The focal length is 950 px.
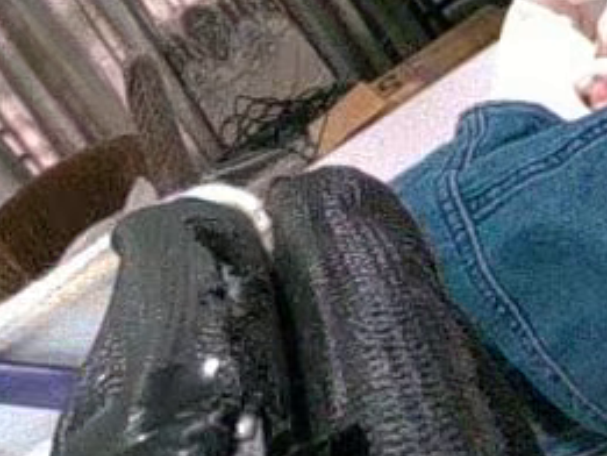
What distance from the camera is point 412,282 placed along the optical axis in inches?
2.85

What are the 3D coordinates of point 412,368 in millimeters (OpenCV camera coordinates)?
(7, 9, 65)

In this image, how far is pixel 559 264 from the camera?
0.32 m

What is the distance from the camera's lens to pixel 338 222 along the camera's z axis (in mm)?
79

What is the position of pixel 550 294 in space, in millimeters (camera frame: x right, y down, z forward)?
(82, 22, 328)

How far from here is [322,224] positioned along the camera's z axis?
79 millimetres

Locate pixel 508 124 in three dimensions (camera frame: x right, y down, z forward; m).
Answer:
(0.088, -0.046, 0.416)

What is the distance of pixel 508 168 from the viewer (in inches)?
14.00

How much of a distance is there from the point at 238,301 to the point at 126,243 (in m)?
0.01

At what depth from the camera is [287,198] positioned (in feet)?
0.28

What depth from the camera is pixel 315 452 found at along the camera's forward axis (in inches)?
2.56

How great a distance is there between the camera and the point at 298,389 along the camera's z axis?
0.07 meters

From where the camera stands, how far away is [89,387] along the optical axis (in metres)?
0.07

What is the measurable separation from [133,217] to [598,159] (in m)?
0.27
